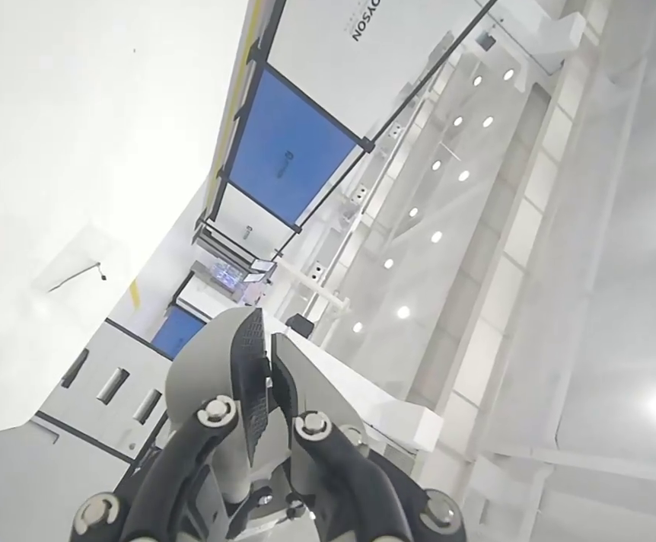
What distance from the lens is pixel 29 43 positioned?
7.33 inches

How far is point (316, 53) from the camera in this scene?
2.553 meters

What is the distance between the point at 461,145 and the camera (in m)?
7.909

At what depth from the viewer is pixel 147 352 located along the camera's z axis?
1072 mm

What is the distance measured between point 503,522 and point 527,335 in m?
2.719

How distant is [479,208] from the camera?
22.138ft

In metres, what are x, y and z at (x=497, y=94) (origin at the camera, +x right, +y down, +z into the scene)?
(3.167, -3.302, 8.038)

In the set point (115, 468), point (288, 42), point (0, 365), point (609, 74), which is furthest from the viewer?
point (609, 74)

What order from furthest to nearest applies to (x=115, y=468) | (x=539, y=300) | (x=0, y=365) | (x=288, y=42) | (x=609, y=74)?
(x=609, y=74) → (x=539, y=300) → (x=288, y=42) → (x=115, y=468) → (x=0, y=365)

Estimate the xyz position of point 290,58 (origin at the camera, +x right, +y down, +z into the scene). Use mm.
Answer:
(-289, -1421, 2638)

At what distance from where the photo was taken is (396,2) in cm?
224.0

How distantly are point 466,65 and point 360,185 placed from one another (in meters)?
3.396

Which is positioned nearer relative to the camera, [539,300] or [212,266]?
[212,266]

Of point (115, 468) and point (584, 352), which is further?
point (584, 352)

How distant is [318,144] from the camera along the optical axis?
301.9 cm

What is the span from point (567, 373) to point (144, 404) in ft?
17.788

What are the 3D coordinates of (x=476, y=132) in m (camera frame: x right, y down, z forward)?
(2.782, -2.600, 7.885)

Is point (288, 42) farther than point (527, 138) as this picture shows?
No

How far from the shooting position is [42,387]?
0.435 meters

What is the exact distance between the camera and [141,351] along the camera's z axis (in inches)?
41.93

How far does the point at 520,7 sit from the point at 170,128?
8528 mm

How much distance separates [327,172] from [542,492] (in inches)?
181.59

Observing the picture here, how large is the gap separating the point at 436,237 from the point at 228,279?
13.469 ft
